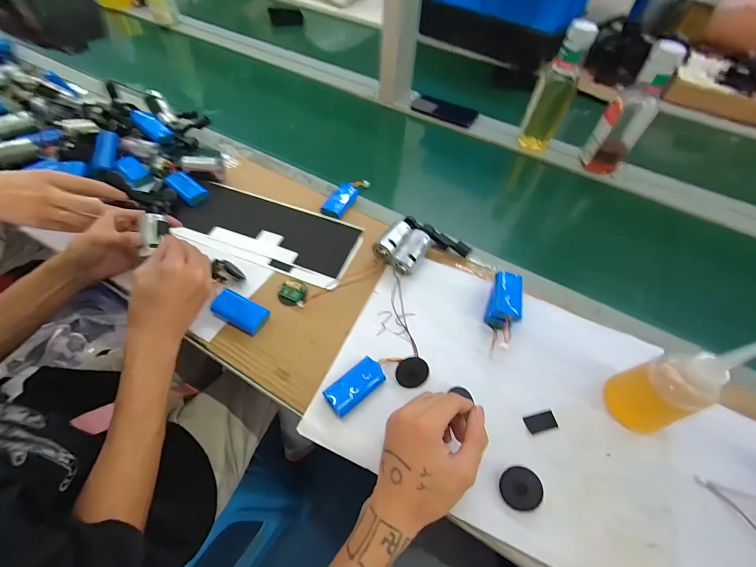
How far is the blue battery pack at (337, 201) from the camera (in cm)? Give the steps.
Edges: (353, 185), (326, 216)
True size ≈ 6.7 cm
Size in pixels = sqrt((353 - 326)^2 + (216 - 185)^2) = 41 px
Focal length ≈ 340 px
Depth = focal length * true size / size in pixels = 340 * 6.7 / 41 = 55.6 cm
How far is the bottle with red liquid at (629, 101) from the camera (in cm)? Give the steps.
Edges: (680, 42), (588, 172)
True size ≈ 28.4 cm
Size in pixels = sqrt((680 - 588)^2 + (172 - 42)^2) = 159 px
Depth = focal length * true size / size in pixels = 340 * 28.4 / 159 = 60.7 cm
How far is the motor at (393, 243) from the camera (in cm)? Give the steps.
Edges: (405, 219), (379, 256)
True size ≈ 6.7 cm
Size in pixels = sqrt((405 - 379)^2 + (256 - 219)^2) = 45 px
Depth = focal length * true size / size in pixels = 340 * 6.7 / 45 = 50.6 cm
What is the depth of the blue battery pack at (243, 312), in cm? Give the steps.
Edges: (214, 298), (263, 325)
True size ≈ 7.1 cm
Size in pixels = sqrt((263 - 214)^2 + (325 - 298)^2) = 56 px
Depth = focal length * true size / size in pixels = 340 * 7.1 / 56 = 43.1 cm
